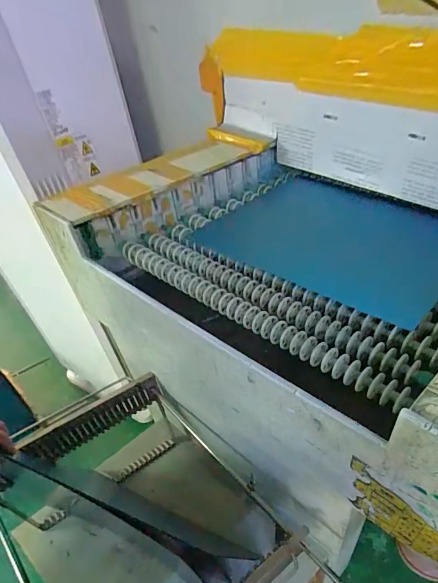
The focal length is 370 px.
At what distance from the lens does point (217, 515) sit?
828mm

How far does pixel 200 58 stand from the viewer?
4.253 ft

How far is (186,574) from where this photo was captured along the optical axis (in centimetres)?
70.8

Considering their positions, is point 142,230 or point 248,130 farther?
point 248,130

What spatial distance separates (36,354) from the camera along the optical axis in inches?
96.50

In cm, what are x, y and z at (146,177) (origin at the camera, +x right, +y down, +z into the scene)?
(-14.9, -22.2, 97.2)

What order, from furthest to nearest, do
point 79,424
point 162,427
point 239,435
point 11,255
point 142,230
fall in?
1. point 11,255
2. point 162,427
3. point 142,230
4. point 79,424
5. point 239,435

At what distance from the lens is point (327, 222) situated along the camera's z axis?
101.6 centimetres

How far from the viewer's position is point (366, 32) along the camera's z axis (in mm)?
851

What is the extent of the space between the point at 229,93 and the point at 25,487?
1.14m

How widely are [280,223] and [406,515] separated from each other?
31.59 inches

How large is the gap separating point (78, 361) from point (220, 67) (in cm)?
129.6

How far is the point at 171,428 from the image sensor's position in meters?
1.04

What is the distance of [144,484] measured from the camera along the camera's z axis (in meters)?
0.93

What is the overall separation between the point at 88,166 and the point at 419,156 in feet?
2.93

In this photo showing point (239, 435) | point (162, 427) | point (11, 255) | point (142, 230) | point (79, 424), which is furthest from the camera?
point (11, 255)

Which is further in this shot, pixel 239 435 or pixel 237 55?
pixel 237 55

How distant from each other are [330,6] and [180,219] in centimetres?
53.8

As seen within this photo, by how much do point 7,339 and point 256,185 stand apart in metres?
2.08

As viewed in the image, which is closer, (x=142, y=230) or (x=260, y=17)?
(x=142, y=230)

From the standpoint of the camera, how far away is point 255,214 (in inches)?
42.37

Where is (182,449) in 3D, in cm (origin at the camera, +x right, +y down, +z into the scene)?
(-10.4, 44.8, 99.1)

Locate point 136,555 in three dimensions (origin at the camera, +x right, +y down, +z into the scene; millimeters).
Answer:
(-201, 614, 770)
